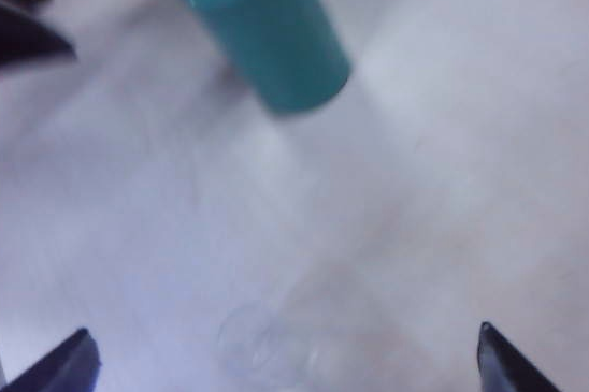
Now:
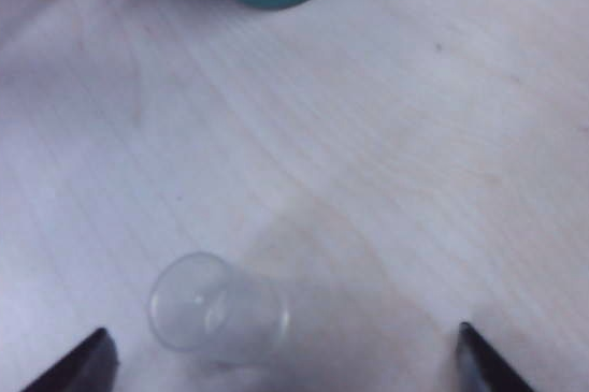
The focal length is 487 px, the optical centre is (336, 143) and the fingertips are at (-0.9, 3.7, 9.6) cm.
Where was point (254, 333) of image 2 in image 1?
[291, 365]
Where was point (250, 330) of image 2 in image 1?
[289, 363]
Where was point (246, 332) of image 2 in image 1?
[286, 364]
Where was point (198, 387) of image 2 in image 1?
out of view
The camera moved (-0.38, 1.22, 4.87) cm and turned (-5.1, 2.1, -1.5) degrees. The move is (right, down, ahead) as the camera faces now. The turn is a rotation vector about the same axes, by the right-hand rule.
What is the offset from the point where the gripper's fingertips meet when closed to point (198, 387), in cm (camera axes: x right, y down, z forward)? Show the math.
In image 1: out of view, so can't triangulate
Estimated depth ≈ 11.7 cm
Right of the camera = (x − centre x) × depth ÷ focal length = (198 − 336) × 11.7 ÷ 487 = -3.3 cm
Down from the camera = (y − centre y) × depth ÷ focal length = (387 − 143) × 11.7 ÷ 487 = 5.9 cm
From the fingertips = (right, down, depth) − fingertips = (-3.3, 5.9, 11.7) − (-0.9, 3.7, 9.6) = (-2.4, 2.2, 2.1) cm
Between the fingers? no
